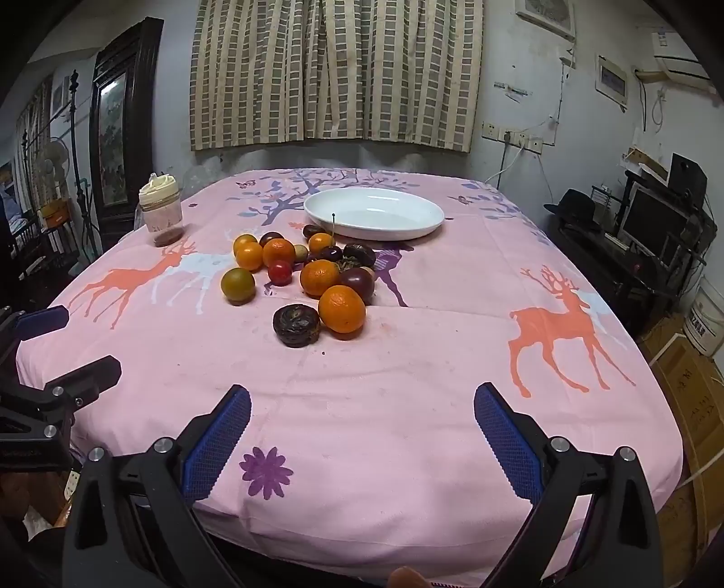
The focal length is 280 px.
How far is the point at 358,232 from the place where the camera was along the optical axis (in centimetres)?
39.7

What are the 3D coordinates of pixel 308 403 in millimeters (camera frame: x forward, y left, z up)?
(189, 40, -68)

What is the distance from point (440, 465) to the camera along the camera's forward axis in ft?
0.50

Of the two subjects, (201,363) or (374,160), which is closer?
(201,363)

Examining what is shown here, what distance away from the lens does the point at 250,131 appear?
3.656 feet

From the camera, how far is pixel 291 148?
47.57 inches

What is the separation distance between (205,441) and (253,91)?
5.023 feet

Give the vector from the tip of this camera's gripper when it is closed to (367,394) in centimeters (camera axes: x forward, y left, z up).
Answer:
(7.2, -0.2, -2.8)

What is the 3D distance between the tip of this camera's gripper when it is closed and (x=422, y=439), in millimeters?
75

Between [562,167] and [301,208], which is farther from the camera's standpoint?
[562,167]

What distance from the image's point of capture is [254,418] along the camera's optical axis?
0.17 meters

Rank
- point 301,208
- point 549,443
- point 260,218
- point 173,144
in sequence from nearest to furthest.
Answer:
point 549,443
point 260,218
point 301,208
point 173,144

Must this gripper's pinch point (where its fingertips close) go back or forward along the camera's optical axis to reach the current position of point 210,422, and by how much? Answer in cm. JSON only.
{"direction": "back", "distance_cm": 5.1}

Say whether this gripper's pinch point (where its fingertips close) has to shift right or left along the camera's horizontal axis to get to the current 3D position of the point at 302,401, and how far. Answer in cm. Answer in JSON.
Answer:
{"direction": "left", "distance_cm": 4.5}

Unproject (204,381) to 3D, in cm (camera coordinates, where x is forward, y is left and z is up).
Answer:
(19.9, 13.2, -6.1)

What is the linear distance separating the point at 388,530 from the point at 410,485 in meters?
0.03

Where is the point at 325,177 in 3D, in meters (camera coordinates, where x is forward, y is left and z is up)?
(0.767, 0.115, 0.394)

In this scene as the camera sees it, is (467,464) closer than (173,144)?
Yes

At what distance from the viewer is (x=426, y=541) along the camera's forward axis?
0.12 m

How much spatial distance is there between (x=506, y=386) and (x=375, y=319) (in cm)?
14.2

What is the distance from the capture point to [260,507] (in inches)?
4.87

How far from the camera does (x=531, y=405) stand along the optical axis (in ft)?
0.65

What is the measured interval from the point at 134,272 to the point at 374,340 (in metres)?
0.41

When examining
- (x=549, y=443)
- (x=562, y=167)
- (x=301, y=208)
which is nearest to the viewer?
(x=549, y=443)

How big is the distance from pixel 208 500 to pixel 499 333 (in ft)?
0.95

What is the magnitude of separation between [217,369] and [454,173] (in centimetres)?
135.6

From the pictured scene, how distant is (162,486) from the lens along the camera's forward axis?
46 mm
